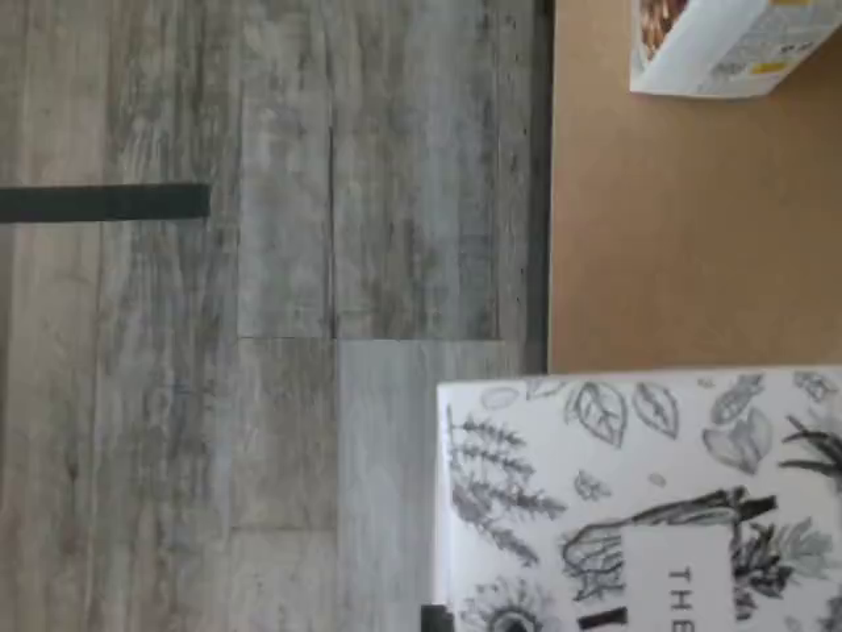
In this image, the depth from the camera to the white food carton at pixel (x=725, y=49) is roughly 0.287 m.
